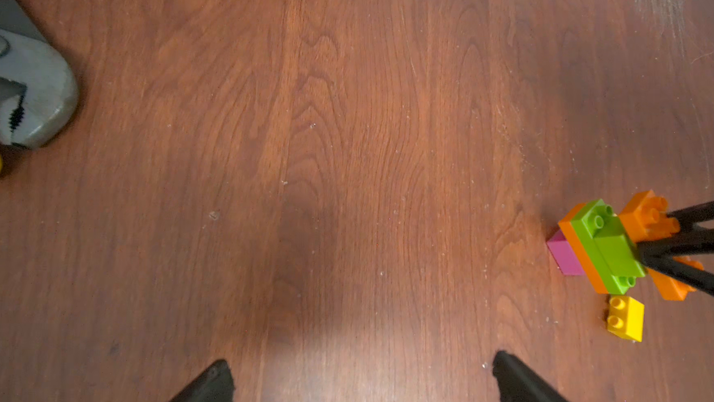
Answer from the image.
Find the left/right offset of the lime green brick @ x=604, y=246 relative to the tips of the gripper. Answer: Looks like 18.6 cm right.
How far left or right of the fingertips is the loose yellow brick @ x=625, y=318? Answer: Looks like 22.8 cm right.
What's the depth to the lime green brick @ x=604, y=246? Answer: Looks like 21.5 cm.
Forward gap along the tool axis between gripper tips and the loose yellow brick @ x=625, y=318? Answer: About 11.2 cm along the axis.
